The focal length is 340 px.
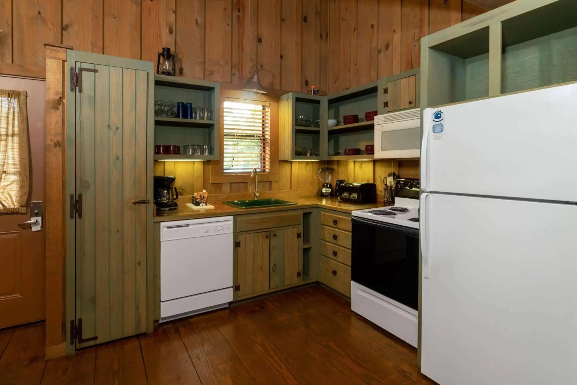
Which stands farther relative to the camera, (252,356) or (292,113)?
(292,113)

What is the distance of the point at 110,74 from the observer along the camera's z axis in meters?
2.46

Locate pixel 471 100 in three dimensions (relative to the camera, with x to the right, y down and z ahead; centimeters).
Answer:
(99, -49, 189)

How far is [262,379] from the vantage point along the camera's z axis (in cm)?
214

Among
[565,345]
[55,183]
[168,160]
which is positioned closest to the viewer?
[565,345]

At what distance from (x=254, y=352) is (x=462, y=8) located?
3.30 m

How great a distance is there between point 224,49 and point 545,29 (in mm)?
2882

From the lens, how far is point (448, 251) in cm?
199

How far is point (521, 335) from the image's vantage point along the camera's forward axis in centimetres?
167

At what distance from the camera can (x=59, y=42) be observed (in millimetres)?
2939

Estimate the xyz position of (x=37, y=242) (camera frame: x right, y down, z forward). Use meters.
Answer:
(-2.12, 0.42, 2.84)

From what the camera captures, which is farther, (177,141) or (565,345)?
(177,141)

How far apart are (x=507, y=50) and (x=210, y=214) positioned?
249 cm

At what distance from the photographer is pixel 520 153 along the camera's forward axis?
1668 millimetres

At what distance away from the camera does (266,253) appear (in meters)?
3.35

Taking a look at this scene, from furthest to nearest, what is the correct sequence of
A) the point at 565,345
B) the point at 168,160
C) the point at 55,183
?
1. the point at 168,160
2. the point at 55,183
3. the point at 565,345

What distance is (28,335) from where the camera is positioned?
8.70ft

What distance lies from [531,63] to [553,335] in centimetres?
158

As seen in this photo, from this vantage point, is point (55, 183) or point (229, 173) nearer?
point (55, 183)

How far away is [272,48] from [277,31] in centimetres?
22

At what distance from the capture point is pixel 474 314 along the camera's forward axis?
6.12 feet

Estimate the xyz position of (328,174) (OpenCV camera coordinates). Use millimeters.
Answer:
(514, -234, 4450)

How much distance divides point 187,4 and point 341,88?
1971 mm
